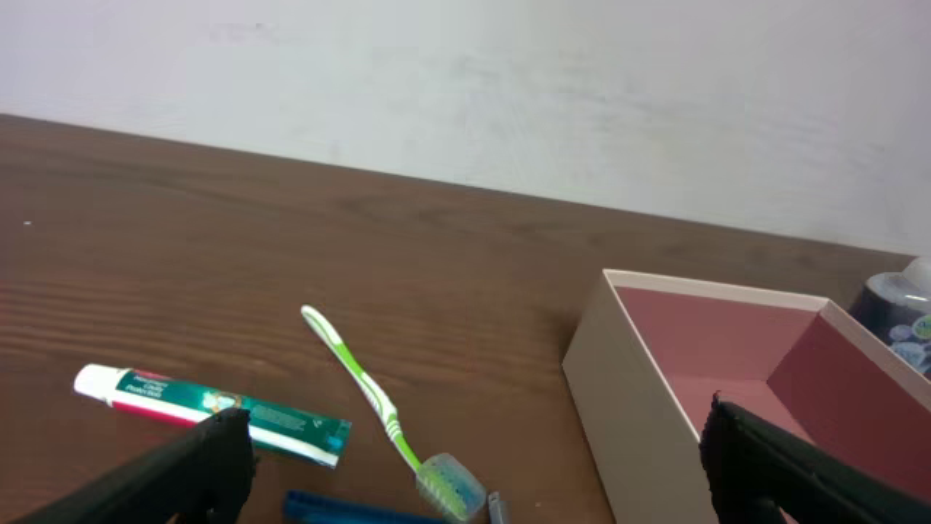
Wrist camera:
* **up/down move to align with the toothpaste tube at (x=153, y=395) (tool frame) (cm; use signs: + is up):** -10
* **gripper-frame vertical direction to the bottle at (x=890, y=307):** down
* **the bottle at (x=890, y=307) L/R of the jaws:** right
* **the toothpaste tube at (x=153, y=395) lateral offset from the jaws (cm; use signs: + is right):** -17
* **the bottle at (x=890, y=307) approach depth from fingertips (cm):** 25
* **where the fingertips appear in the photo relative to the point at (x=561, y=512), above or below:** above
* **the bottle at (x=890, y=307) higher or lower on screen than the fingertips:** higher
